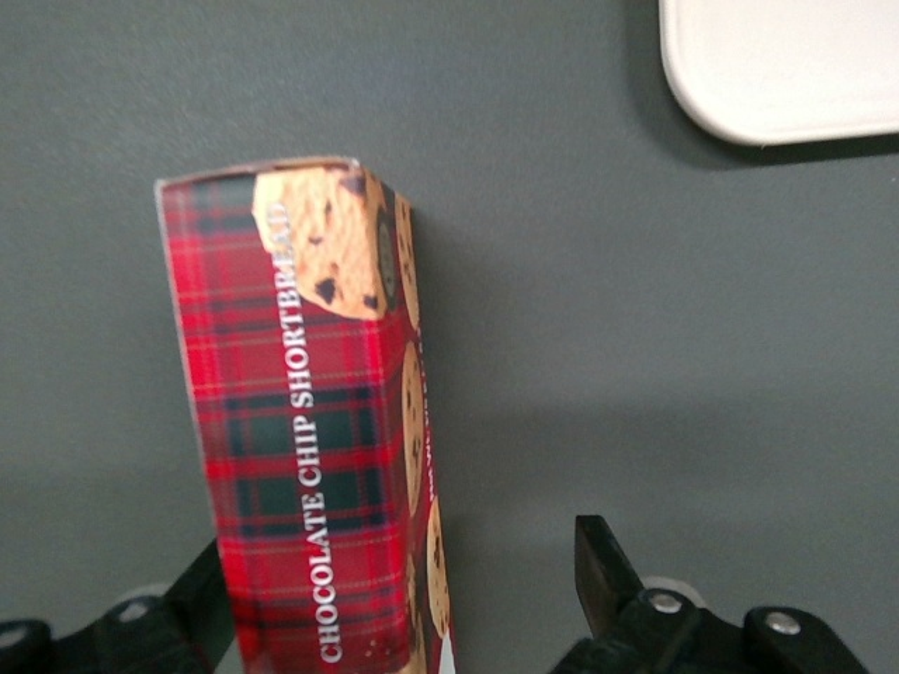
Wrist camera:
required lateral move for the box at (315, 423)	Left.
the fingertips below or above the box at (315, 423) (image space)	Below.
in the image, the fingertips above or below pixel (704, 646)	Above.
